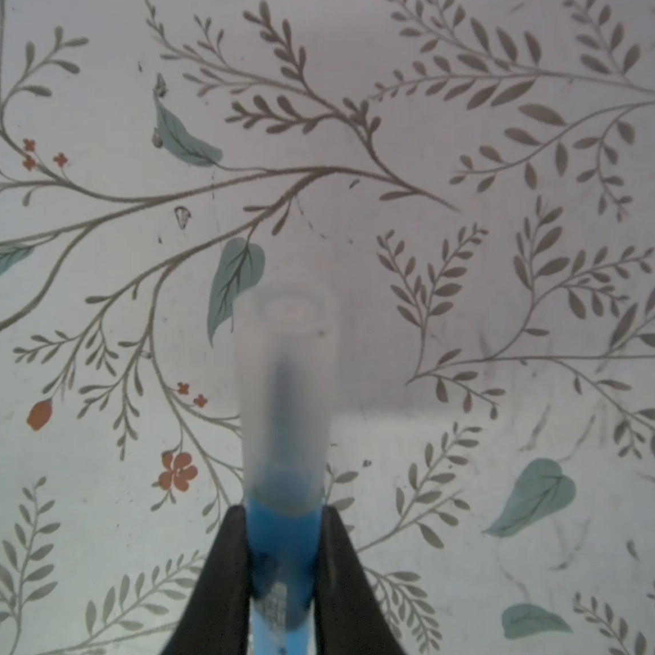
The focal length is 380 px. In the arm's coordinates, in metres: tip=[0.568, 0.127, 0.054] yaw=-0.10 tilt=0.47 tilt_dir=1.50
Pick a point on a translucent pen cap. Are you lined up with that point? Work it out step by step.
Translucent pen cap: pixel (285, 314)
Going straight down, the gripper lands at: (279, 528)
Error right in the picture ≈ 0.001 m
Error up in the picture ≈ 0.049 m
Picture right, in the arm's axes = (cos(yaw), sin(yaw)) = (cos(-0.10), sin(-0.10)) = (0.995, -0.100)
Picture up, in the arm's axes = (-sin(yaw), cos(yaw)) = (0.100, 0.995)
Move = error right × picture right + error up × picture up = 0.001 × (0.995, -0.100) + 0.049 × (0.100, 0.995) = (0.006, 0.049) m
Target = tip + move = (0.568, 0.127) + (0.006, 0.049) = (0.574, 0.176) m
Distance to move = √(0.006² + 0.049²) = 0.049 m
Lined up (within 0.02 m)? 0.049 ≥ 0.02, so no
